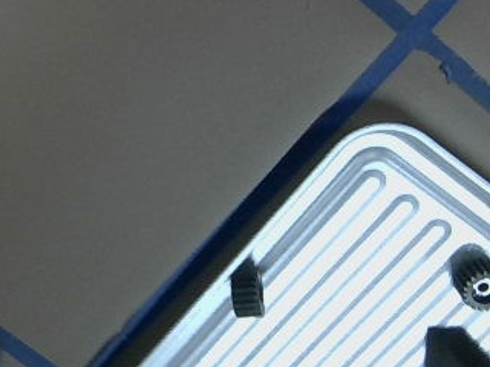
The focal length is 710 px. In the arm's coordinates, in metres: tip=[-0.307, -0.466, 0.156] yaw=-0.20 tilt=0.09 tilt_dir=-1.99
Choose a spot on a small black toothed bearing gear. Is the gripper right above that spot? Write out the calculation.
Small black toothed bearing gear: at (481, 283)
Spot straight below the gripper: (189, 144)
Gap right in the image ≈ 0.132 m
Gap up in the image ≈ -0.066 m
Image right, in the arm's axes = (cos(yaw), sin(yaw)) = (cos(-0.20), sin(-0.20)) = (0.980, -0.199)
Image up, in the arm's axes = (-sin(yaw), cos(yaw)) = (0.199, 0.980)
Move = gap right * image right + gap up * image up = 0.132 * (0.980, -0.199) + (-0.066) * (0.199, 0.980) = (0.116, -0.091) m
Goal = tip + move = (-0.307, -0.466) + (0.116, -0.091) = (-0.191, -0.557) m
Distance to move = sqrt(0.116^2 + (-0.091)^2) = 0.147 m
Lined up (within 0.02 m)? 0.147 >= 0.02, so no
